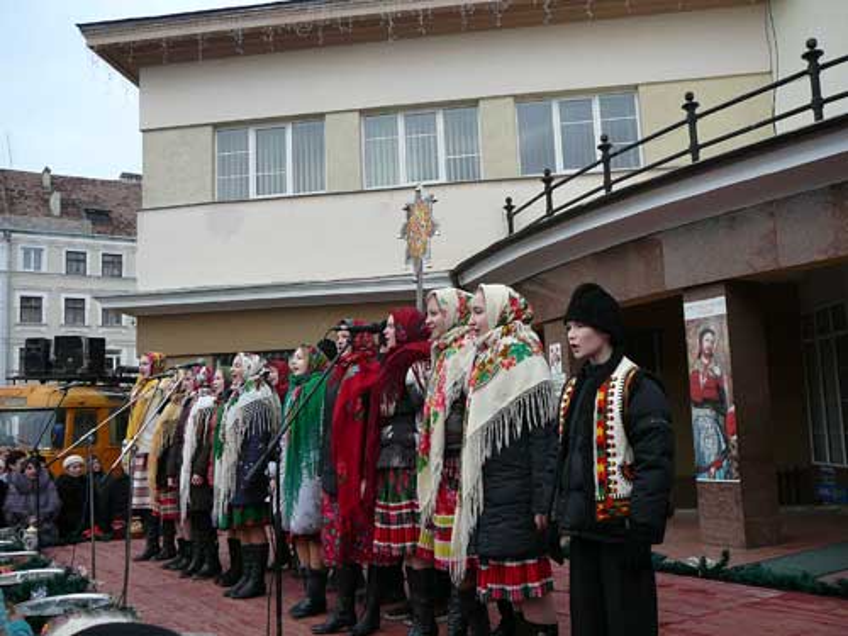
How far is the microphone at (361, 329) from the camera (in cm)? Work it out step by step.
Edges: (333, 328), (383, 330)
Physical span parallel to the image plane: about 33.1 cm
Apparent span = sqrt((383 - 333)^2 + (330 - 328)^2) = 50 px
Focal length: about 840 px
Distance from the camera = focal length * physical span / apparent span = 840 * 33.1 / 50 = 556.1 cm
